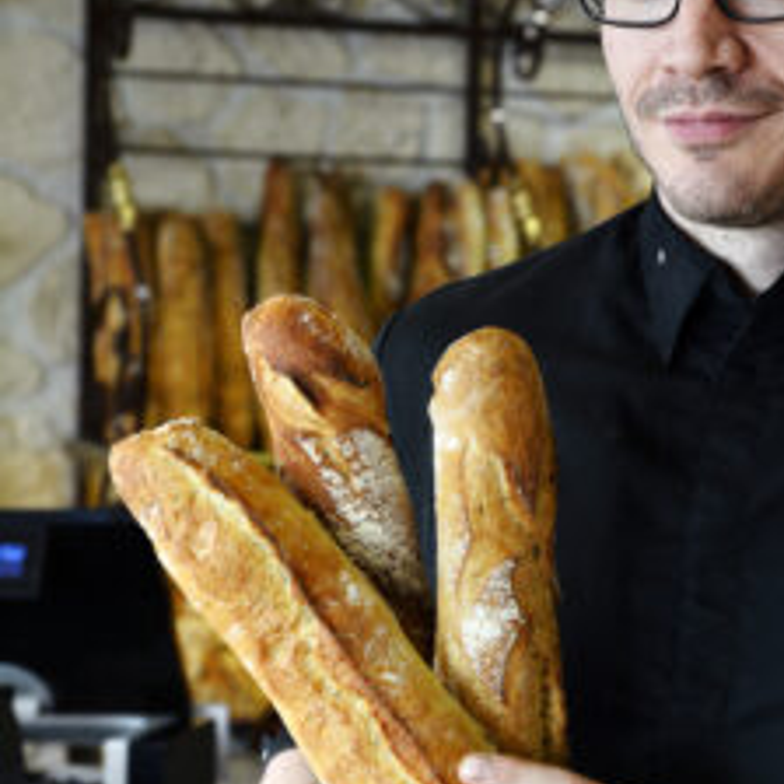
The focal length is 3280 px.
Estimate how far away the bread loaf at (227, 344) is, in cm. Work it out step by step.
Opposite edges: (222, 212), (240, 444)
True span: about 28.9 cm
Span in pixels = sqrt((240 - 222)^2 + (444 - 212)^2) = 233 px
Distance = focal length * true span / span in pixels = 3280 * 28.9 / 233 = 406.8 cm
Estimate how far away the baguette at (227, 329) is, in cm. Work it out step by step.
Opposite edges: (222, 211), (239, 444)
True span: about 29.0 cm
Span in pixels = sqrt((239 - 222)^2 + (444 - 211)^2) = 234 px
Distance = focal length * true span / span in pixels = 3280 * 29.0 / 234 = 406.5 cm
